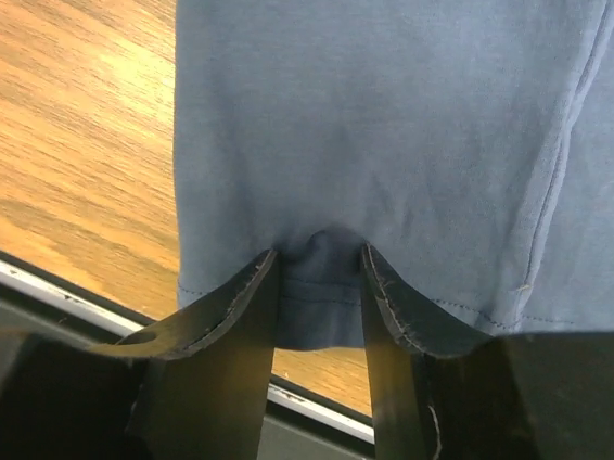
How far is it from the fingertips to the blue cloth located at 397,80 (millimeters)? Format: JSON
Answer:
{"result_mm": 64}
